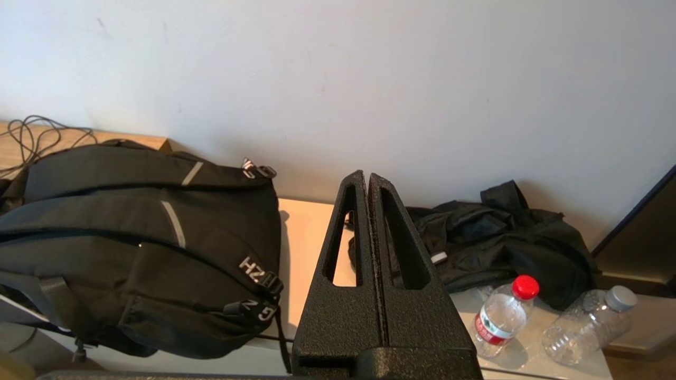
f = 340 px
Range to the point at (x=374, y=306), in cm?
About 7.6 cm.
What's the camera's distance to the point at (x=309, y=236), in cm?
About 75.6 cm.
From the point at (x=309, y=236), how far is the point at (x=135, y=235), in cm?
About 36.5 cm.
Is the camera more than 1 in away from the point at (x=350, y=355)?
Yes.
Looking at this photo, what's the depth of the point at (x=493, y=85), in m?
About 0.572 m.
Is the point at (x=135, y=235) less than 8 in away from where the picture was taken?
No.
